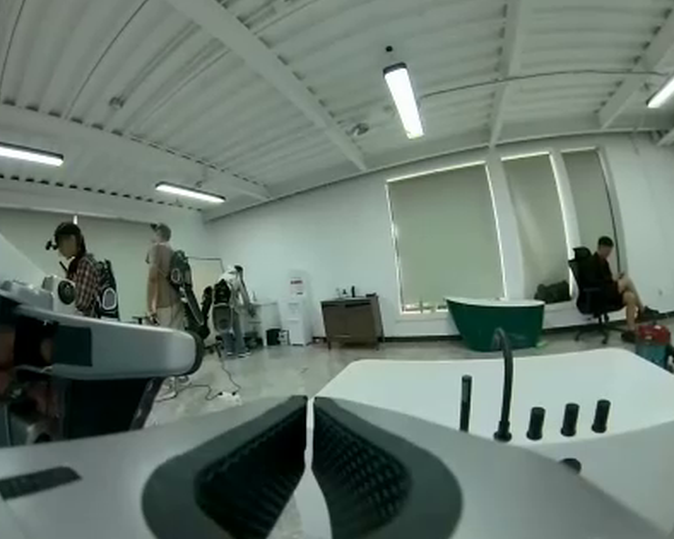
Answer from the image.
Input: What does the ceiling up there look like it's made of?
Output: It looks like ribbed metal sheeting painted white.
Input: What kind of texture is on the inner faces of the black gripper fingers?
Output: A raised, bumpy grid
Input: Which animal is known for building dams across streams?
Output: Beavers are known for building dams across streams.
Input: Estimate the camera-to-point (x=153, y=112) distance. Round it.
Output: 197 centimeters.
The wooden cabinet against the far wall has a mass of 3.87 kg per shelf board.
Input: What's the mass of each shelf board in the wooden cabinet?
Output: 3.87 kg
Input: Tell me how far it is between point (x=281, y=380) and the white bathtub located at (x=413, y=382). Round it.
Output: 201 centimeters.
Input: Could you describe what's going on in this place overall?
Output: This is a bright, white-walled room with large covered windows, long ceiling lights and a couple of bathtubs. Several people wearing backpack-like gear stand on the left, while another person sits in an office chair on the right. A gripper with black fingers is in the foreground.
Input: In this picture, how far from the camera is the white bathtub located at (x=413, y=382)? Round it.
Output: 118 centimeters.
